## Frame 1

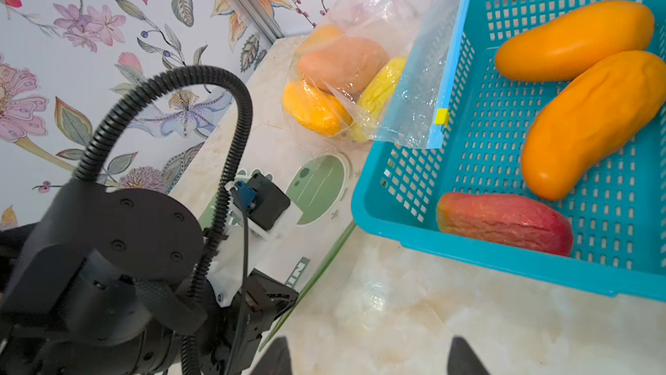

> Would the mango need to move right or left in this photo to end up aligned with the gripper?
left
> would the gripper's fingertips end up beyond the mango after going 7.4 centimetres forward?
No.
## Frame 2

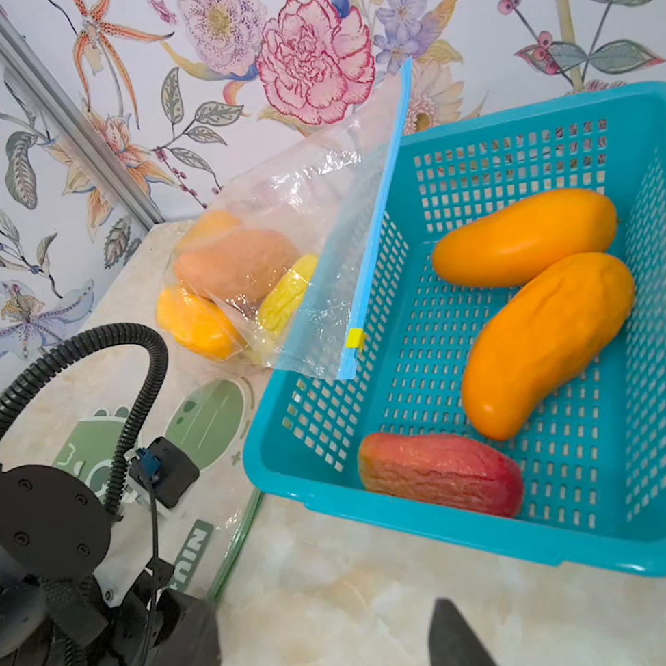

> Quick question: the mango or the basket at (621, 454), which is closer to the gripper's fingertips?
mango
